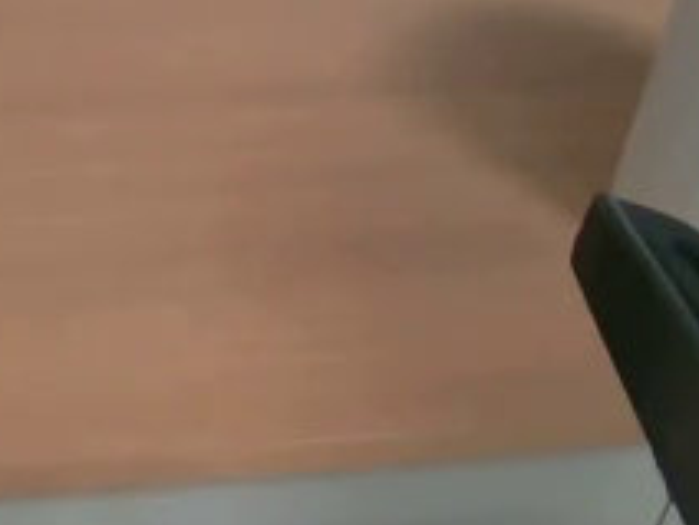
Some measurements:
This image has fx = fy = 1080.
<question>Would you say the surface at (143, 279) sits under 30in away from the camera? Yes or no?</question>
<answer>yes</answer>
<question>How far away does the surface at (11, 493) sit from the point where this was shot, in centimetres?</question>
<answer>37.1cm from the camera.</answer>
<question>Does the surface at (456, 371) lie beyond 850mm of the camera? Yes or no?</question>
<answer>no</answer>
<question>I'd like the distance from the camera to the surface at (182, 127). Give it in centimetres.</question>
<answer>Somewhere near 56.1cm.</answer>
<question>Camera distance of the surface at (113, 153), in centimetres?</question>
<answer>Depth: 53.6cm.</answer>
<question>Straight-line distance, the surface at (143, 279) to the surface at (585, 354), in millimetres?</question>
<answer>I get 183mm.</answer>
